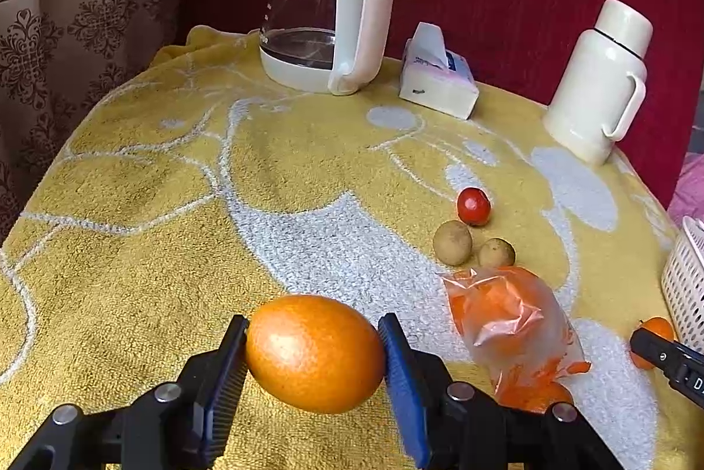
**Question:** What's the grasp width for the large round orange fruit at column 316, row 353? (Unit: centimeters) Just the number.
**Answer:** 4.2

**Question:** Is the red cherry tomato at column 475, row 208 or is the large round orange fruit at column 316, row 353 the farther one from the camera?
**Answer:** red cherry tomato

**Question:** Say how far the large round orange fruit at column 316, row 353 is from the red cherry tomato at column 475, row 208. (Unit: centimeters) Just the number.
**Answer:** 20.3

